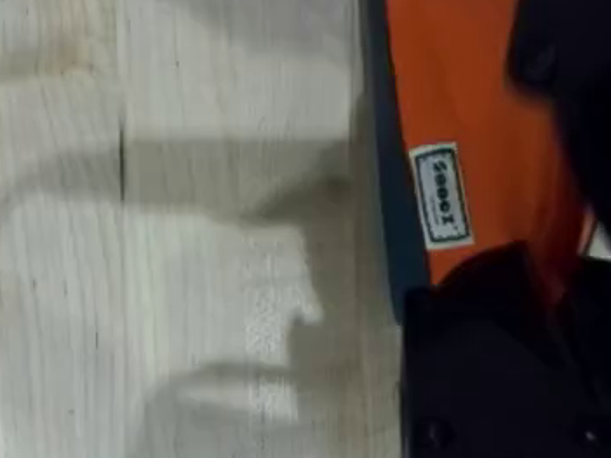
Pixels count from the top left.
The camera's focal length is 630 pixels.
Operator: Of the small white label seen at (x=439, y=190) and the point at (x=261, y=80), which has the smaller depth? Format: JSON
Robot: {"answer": "small white label seen at (x=439, y=190)"}
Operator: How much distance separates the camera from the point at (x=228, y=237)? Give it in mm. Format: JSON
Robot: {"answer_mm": 264}
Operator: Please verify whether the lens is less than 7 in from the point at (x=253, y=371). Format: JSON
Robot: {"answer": false}
